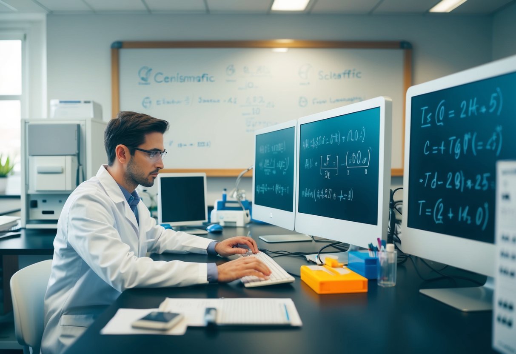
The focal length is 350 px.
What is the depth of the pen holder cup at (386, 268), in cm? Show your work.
Edges: (387, 250), (386, 287)
Real size ≈ 10.0 cm
Apparent size = √((387 - 386)² + (287 - 250)²) = 37 px
Depth = focal length × real size / apparent size = 350 × 10.0 / 37 = 94.6 cm
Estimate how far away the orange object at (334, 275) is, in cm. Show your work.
Edges: (301, 280), (365, 278)
Real size ≈ 16.8 cm
Apparent size = √((365 - 301)² + (280 - 278)²) = 64 px
Depth = focal length × real size / apparent size = 350 × 16.8 / 64 = 91.9 cm
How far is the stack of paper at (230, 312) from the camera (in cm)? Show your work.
Edges: (161, 310), (297, 311)
Real size ≈ 29.7 cm
Apparent size = √((297 - 161)² + (311 - 310)²) = 136 px
Depth = focal length × real size / apparent size = 350 × 29.7 / 136 = 76.4 cm
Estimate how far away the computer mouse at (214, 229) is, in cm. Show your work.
Edges: (206, 228), (223, 228)
Real size ≈ 9.4 cm
Apparent size = 223 - 206 = 17 px
Depth = focal length × real size / apparent size = 350 × 9.4 / 17 = 193.5 cm
